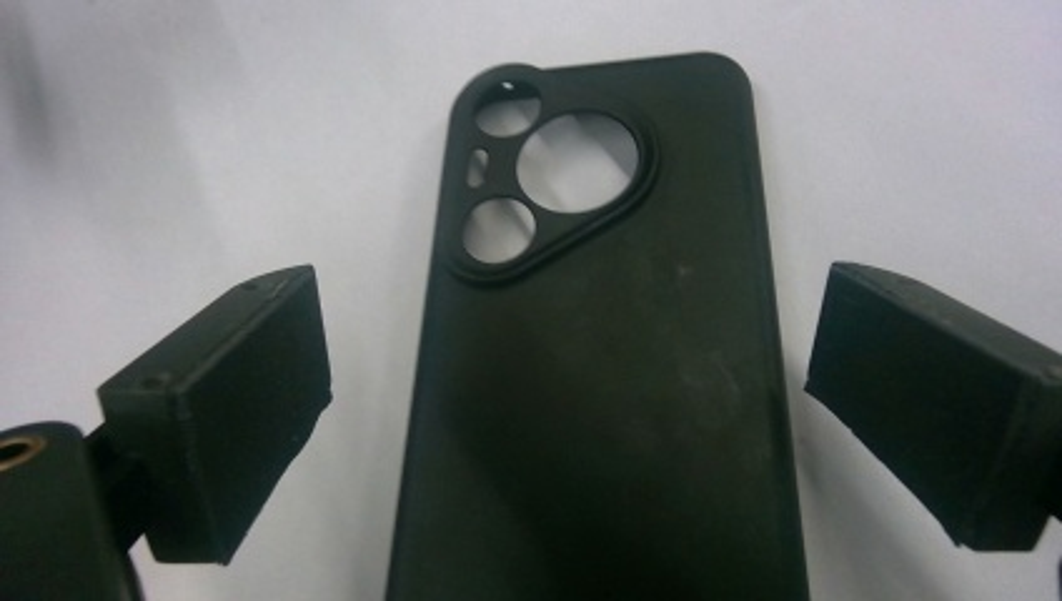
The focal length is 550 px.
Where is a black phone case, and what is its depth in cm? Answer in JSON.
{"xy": [599, 479], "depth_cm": 9.9}
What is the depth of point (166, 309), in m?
0.15
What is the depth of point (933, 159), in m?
0.12
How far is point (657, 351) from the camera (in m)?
0.10
